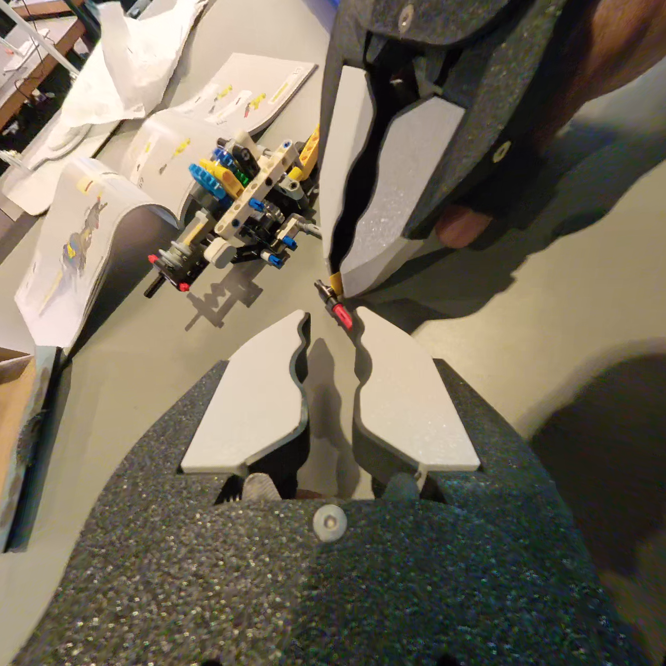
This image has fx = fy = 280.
Question: In this picture, how far from the camera is point (34,210)? (Unit: mm) Just the number.
Answer: 332

Question: Taking depth into account, what's the distance between point (34,210) and point (602,244)? (Unit: mm) Just the number.
Answer: 532

Question: How much distance separates the camera from point (83,24)? (Unit: mm) Just the number.
Answer: 1067

